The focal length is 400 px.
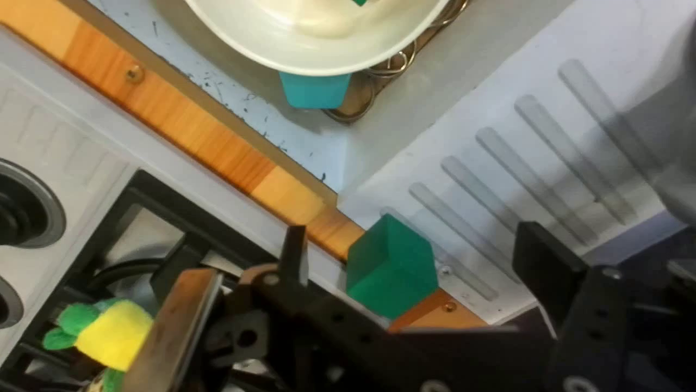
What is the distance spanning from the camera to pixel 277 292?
105mm

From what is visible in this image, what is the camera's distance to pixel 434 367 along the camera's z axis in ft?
0.244

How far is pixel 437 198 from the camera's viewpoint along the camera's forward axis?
0.180 metres

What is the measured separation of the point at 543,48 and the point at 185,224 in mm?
154

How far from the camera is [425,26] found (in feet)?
0.579

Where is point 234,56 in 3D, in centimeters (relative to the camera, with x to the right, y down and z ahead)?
(-6.0, -7.4, 21.0)

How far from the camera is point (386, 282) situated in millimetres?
175

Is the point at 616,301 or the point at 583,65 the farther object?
the point at 583,65

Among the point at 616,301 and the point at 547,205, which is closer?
the point at 616,301

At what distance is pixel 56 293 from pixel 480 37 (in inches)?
9.06

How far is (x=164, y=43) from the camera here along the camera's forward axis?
0.177m

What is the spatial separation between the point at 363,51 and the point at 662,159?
0.438 ft

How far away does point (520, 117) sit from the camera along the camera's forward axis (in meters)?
0.156

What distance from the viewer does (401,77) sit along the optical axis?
0.233 meters

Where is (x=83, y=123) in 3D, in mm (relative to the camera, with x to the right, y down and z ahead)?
(-103, -28, 156)

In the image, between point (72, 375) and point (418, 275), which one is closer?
point (418, 275)

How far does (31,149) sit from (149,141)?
4.7cm
